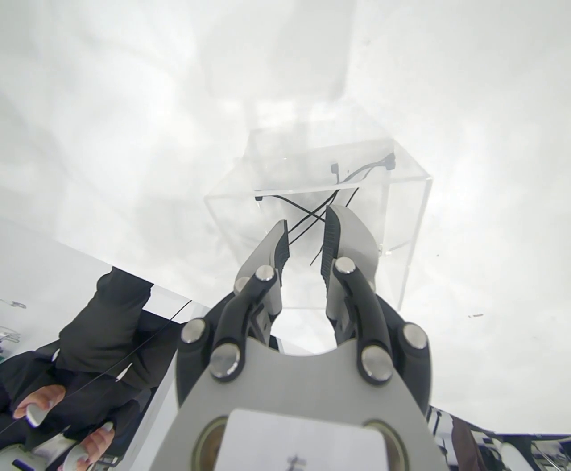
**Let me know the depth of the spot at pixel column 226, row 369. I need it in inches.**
The spot at pixel column 226, row 369 sits about 2.1 in away.

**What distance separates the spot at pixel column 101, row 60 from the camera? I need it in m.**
Looks like 0.096 m.

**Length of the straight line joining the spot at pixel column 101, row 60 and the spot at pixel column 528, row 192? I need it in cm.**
23.5 cm

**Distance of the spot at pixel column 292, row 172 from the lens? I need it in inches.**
The depth is 4.8 in.

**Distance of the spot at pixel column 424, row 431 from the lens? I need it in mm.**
Maybe 46 mm.

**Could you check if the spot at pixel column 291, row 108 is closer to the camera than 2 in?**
No.

